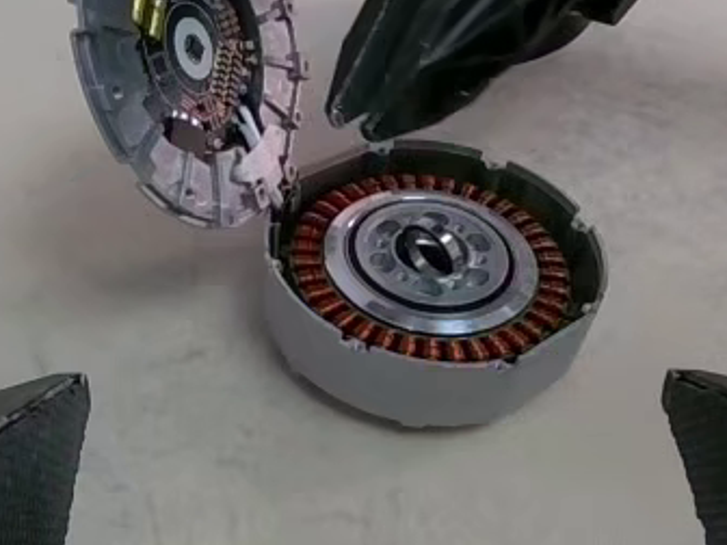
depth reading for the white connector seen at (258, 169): 20 cm
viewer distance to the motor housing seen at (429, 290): 20 cm
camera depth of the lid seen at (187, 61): 19 cm
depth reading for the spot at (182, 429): 19 cm
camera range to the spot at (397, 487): 18 cm
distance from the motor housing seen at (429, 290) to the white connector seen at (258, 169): 5 cm
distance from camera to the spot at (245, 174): 20 cm
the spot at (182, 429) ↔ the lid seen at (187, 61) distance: 8 cm
